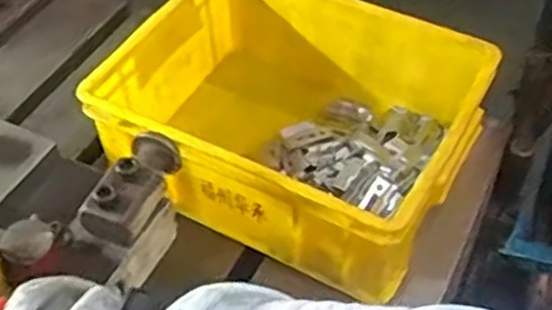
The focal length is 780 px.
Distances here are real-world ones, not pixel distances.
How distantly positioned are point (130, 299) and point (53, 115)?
0.536m

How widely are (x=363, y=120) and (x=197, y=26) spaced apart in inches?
8.47

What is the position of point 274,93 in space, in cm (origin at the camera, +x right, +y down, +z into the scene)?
(-0.2, -7.8, 98.1)

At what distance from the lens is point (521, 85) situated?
99.6 cm

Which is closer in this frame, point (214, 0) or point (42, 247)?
point (42, 247)

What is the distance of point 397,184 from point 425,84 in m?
0.158

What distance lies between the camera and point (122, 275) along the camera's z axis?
612 mm

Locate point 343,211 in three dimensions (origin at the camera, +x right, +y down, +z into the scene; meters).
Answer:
(0.055, 0.046, 0.640)

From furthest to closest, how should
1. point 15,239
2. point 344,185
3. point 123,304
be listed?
point 344,185 > point 15,239 > point 123,304

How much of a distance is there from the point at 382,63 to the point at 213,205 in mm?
252

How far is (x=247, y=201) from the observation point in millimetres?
728

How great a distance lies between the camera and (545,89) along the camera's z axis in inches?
39.00

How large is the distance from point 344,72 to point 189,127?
7.51 inches

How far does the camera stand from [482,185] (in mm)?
902

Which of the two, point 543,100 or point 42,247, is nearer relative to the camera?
point 42,247

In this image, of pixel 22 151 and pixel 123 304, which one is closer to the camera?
pixel 123 304

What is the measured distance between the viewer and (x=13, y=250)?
57.4cm

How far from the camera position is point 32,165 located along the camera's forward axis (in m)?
0.648

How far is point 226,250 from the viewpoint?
0.836m

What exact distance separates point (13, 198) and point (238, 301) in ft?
1.024

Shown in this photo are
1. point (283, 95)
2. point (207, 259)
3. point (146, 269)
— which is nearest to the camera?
point (146, 269)

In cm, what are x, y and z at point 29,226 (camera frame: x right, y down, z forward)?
(-18.7, 5.4, 59.6)

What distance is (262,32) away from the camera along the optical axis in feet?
3.082
